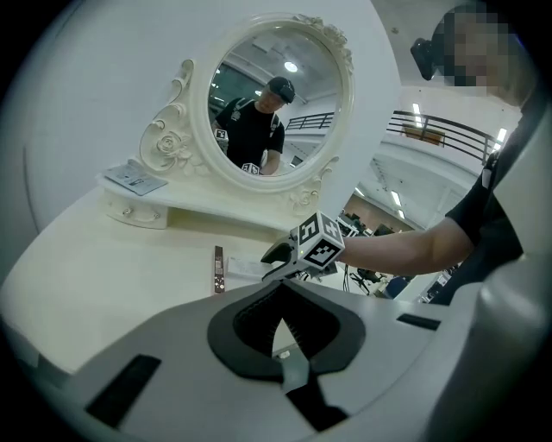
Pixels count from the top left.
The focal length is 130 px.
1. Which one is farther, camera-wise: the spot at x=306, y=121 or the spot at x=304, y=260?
the spot at x=306, y=121
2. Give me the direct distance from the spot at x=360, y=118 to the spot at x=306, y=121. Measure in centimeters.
522.7 cm
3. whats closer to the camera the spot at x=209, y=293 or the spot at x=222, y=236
the spot at x=209, y=293
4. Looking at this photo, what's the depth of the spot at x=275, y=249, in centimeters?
32.9 cm
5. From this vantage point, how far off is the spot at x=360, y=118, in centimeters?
44.8 cm
